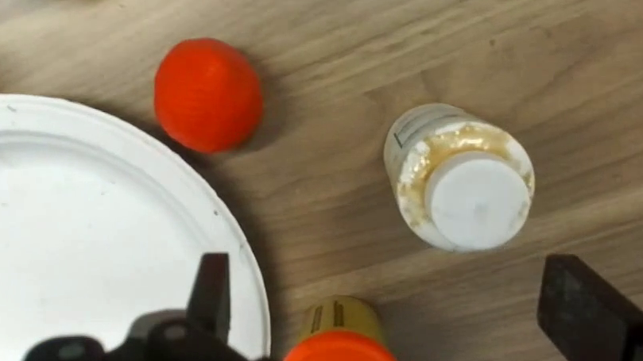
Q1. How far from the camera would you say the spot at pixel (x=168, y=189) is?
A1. around 0.249 meters

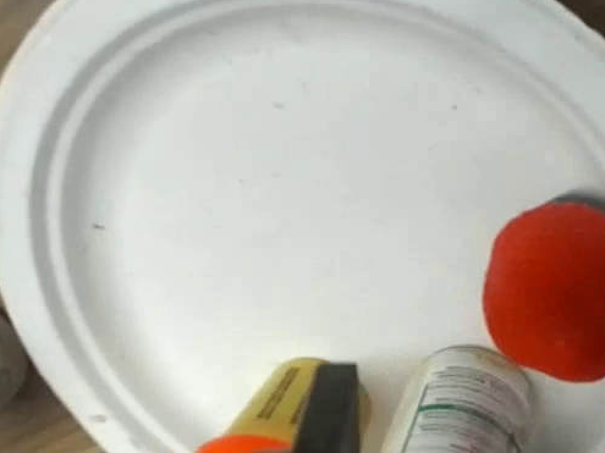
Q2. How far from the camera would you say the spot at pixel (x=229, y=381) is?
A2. around 0.300 meters

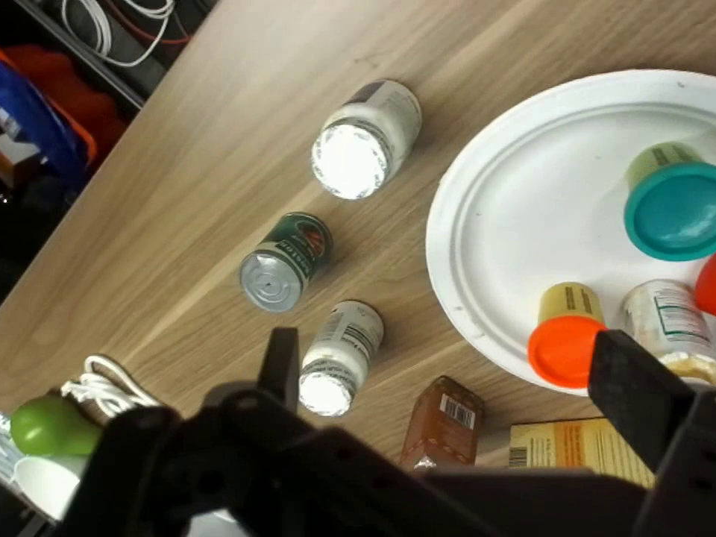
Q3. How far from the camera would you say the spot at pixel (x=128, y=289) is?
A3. around 0.493 meters

